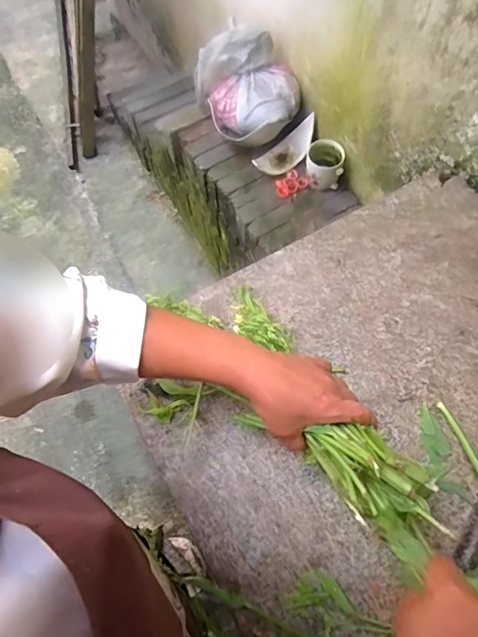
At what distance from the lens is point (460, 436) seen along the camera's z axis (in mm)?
551

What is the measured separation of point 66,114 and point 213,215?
98.9 cm

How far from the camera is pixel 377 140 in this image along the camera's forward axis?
0.894 m

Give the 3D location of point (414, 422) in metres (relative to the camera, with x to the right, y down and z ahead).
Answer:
(0.216, 0.127, 0.556)

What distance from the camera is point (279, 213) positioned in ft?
3.305

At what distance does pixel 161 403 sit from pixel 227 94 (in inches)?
30.07

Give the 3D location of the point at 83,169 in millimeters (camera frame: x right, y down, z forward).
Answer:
(-572, -548, 1695)

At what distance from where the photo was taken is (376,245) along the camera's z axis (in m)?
0.663

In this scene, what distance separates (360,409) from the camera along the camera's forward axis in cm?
42.0

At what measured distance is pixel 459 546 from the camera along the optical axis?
489mm

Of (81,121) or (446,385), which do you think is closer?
(446,385)

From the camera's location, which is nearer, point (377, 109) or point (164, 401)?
point (164, 401)

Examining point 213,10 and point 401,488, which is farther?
point 213,10

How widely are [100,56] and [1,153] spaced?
65.8cm

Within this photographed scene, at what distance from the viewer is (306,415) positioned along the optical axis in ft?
1.321

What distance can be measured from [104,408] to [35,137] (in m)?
1.130

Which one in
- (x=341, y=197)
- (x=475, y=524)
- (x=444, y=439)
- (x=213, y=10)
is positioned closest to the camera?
(x=475, y=524)

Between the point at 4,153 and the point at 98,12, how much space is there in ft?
2.617

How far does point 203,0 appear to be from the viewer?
1.390 metres

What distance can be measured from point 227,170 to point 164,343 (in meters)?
0.769

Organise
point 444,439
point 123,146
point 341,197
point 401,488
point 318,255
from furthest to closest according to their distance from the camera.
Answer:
1. point 123,146
2. point 341,197
3. point 318,255
4. point 444,439
5. point 401,488

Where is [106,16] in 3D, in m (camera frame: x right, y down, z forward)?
(-0.579, -1.321, 2.019)

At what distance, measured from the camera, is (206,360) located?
1.273 feet
